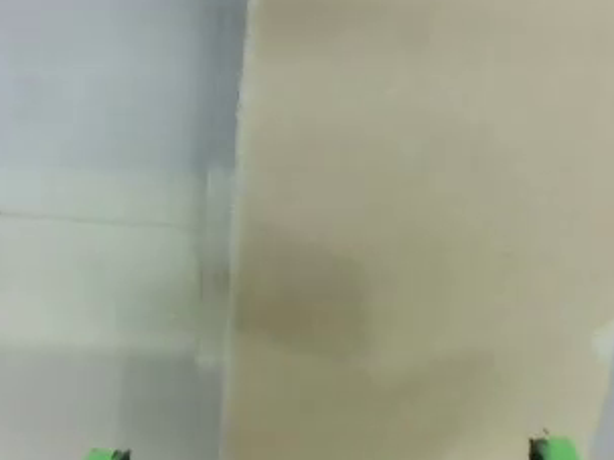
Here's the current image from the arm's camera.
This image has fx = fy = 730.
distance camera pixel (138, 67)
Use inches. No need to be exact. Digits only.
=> 11
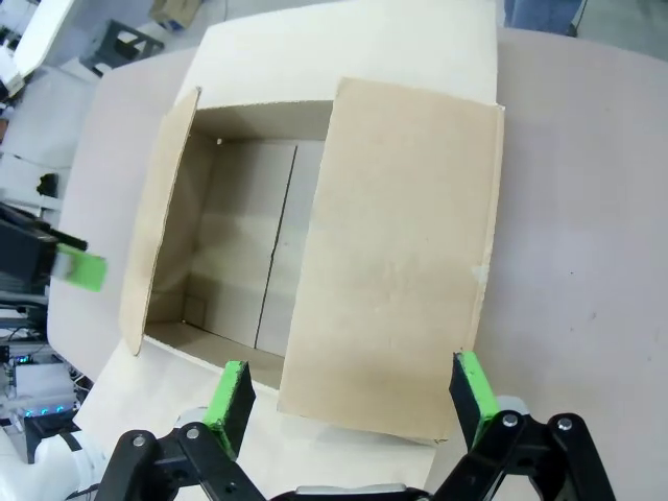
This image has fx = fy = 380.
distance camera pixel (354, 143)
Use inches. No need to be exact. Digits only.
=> 10
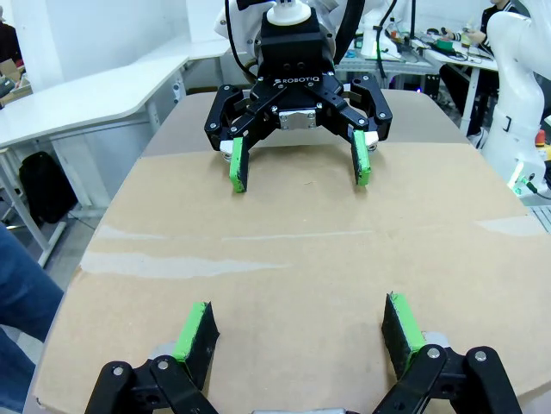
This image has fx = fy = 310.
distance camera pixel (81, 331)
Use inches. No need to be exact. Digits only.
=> 6
